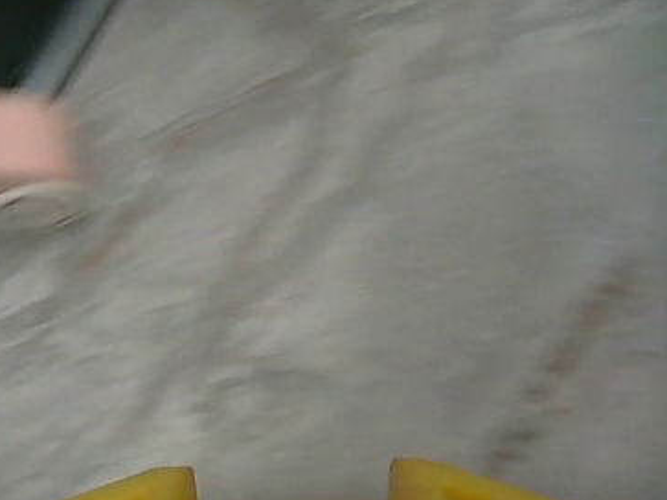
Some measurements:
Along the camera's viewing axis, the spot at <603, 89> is 32.7 cm out.
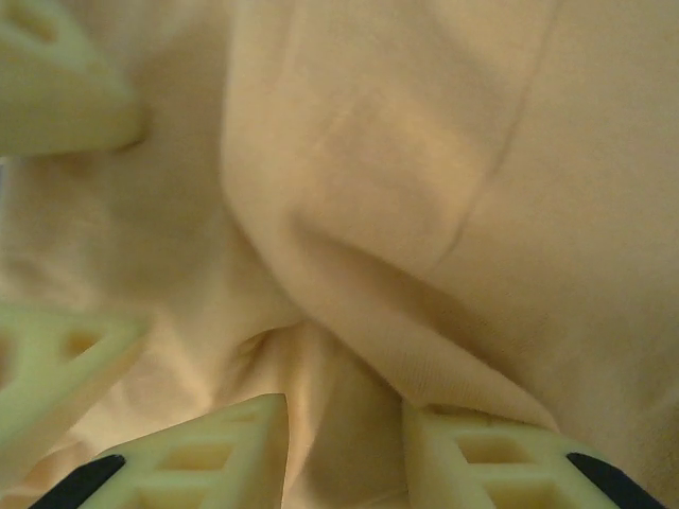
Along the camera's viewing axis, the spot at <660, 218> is 7.3 cm out.
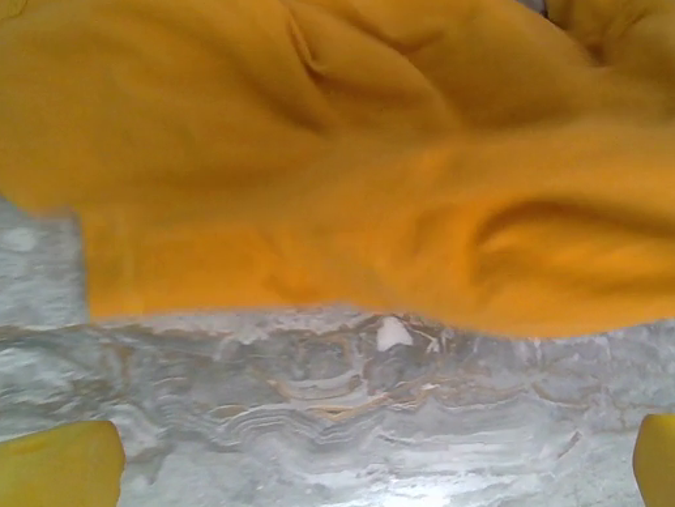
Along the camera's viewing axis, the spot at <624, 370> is 34.5 cm out.
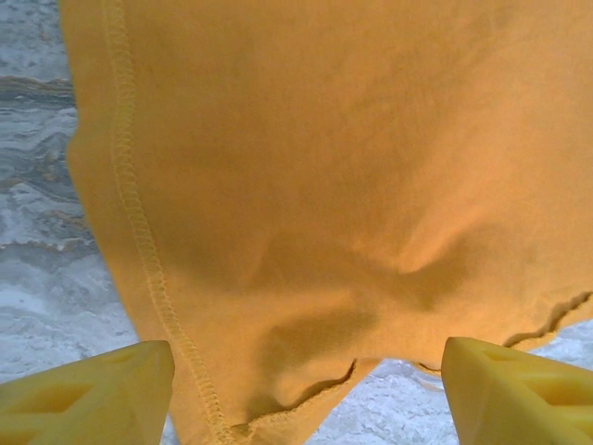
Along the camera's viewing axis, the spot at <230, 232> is 14.6 cm out.
